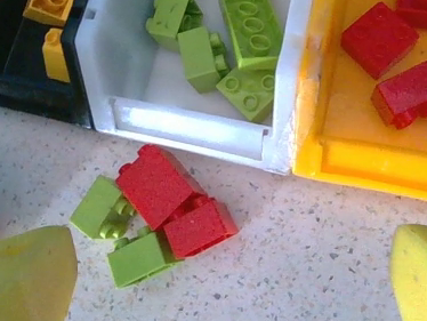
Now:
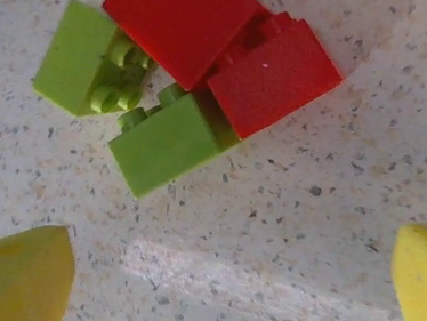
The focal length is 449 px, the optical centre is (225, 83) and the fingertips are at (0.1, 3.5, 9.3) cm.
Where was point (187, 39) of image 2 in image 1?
[156, 203]
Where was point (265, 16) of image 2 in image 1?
[196, 195]
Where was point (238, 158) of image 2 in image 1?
[176, 273]
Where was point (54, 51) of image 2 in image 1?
[85, 202]
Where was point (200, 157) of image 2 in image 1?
[155, 267]
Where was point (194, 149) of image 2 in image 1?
[152, 262]
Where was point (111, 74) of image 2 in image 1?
[113, 217]
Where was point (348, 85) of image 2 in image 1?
[239, 235]
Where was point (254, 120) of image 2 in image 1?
[186, 250]
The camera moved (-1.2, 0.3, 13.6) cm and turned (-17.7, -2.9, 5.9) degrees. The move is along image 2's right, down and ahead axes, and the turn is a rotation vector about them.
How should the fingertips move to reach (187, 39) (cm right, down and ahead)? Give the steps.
Match in image 1: (156, 203)
Lens distortion: small, but the parallax is too slight for a reliable depth
Depth ≈ 12.5 cm
Right of the camera = (x − centre x) × depth ÷ focal length = (187 − 225) × 12.5 ÷ 449 = -1.1 cm
Down from the camera = (y − centre y) × depth ÷ focal length = (39 − 83) × 12.5 ÷ 449 = -1.2 cm
Offset = (right, down, depth) − fingertips = (-1.1, -1.2, 12.5) − (0.1, 3.5, 9.3) = (-1.2, -4.7, 3.2) cm
Is that point where the fingertips would close? no
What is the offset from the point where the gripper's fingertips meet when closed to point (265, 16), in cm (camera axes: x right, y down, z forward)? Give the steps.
Match in image 1: (196, 195)
Lens distortion: small
Corrected for the turn = (196, 195) rotated by (17.7, 2.9, -5.9) degrees = (224, 55)
Shift in x = 224 − 265 = -41 px
Pixels from centre = 224 − 225 = -1 px
Depth = (focal length × move right − pixels from centre × move ahead) ÷ shift = (449 × (-1.2) − (-1) × 13.6) ÷ (-41) = (-538.8 − (-13.6)) ÷ (-41) = -525.2 ÷ (-41) = 12.8 cm
Right of the camera = (x − centre x) × depth ÷ focal length = (265 − 225) × 12.8 ÷ 449 = 1.1 cm
Down from the camera = (y − centre y) × depth ÷ focal length = (16 − 83) × 12.8 ÷ 449 = -1.9 cm
Offset = (right, down, depth) − fingertips = (1.1, -1.9, 12.8) − (0.1, 3.5, 9.3) = (1.0, -5.4, 3.5) cm
Is that point where the fingertips would close? no
